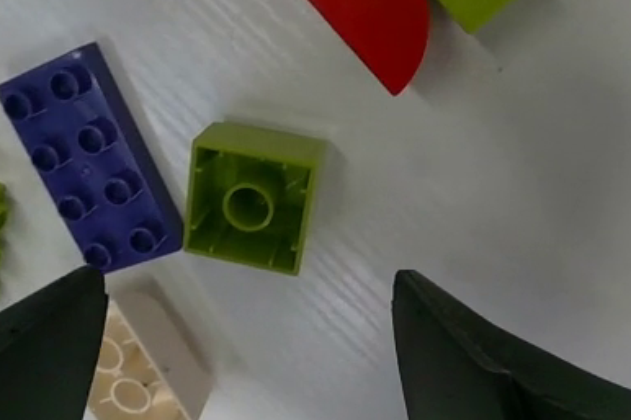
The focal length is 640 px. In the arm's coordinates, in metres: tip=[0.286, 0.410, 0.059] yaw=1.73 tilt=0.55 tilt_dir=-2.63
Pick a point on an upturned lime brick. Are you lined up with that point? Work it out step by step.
Upturned lime brick: pixel (255, 200)
Where the gripper would land: (264, 248)
Gap right in the picture ≈ -0.004 m
Gap up in the picture ≈ 0.011 m
Picture right, in the arm's axes = (cos(yaw), sin(yaw)) = (cos(1.73), sin(1.73)) = (-0.159, 0.987)
Picture up, in the arm's axes = (-sin(yaw), cos(yaw)) = (-0.987, -0.159)
Move = gap right * picture right + gap up * picture up = -0.004 * (-0.159, 0.987) + 0.011 * (-0.987, -0.159) = (-0.010, -0.006) m
Goal = tip + move = (0.286, 0.410) + (-0.010, -0.006) = (0.276, 0.404) m
Distance to move = sqrt((-0.010)^2 + (-0.006)^2) = 0.012 m
Lined up (within 0.02 m)? 0.012 < 0.02, so yes
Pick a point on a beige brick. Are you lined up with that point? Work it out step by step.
Beige brick: pixel (143, 368)
Where the gripper would land: (264, 248)
Gap right in the picture ≈ -0.039 m
Gap up in the picture ≈ -0.044 m
Picture right, in the arm's axes = (cos(yaw), sin(yaw)) = (cos(1.73), sin(1.73)) = (-0.159, 0.987)
Picture up, in the arm's axes = (-sin(yaw), cos(yaw)) = (-0.987, -0.159)
Move = gap right * picture right + gap up * picture up = -0.039 * (-0.159, 0.987) + (-0.044) * (-0.987, -0.159) = (0.050, -0.031) m
Goal = tip + move = (0.286, 0.410) + (0.050, -0.031) = (0.336, 0.379) m
Distance to move = sqrt(0.050^2 + (-0.031)^2) = 0.059 m
Lined up (within 0.02 m)? 0.059 >= 0.02, so no
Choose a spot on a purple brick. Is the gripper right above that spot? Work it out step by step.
Purple brick: pixel (85, 154)
Where the gripper would land: (264, 248)
Gap right in the picture ≈ -0.052 m
Gap up in the picture ≈ 0.021 m
Picture right, in the arm's axes = (cos(yaw), sin(yaw)) = (cos(1.73), sin(1.73)) = (-0.159, 0.987)
Picture up, in the arm's axes = (-sin(yaw), cos(yaw)) = (-0.987, -0.159)
Move = gap right * picture right + gap up * picture up = -0.052 * (-0.159, 0.987) + 0.021 * (-0.987, -0.159) = (-0.012, -0.055) m
Goal = tip + move = (0.286, 0.410) + (-0.012, -0.055) = (0.274, 0.355) m
Distance to move = sqrt((-0.012)^2 + (-0.055)^2) = 0.056 m
Lined up (within 0.02 m)? 0.056 >= 0.02, so no
